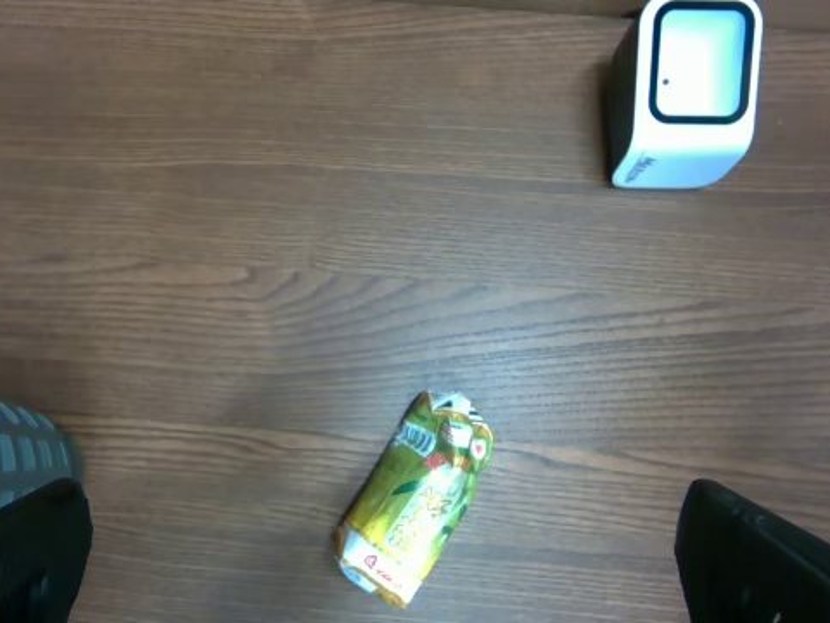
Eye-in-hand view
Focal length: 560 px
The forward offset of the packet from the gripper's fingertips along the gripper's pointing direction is 20 cm.
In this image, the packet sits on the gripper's right.
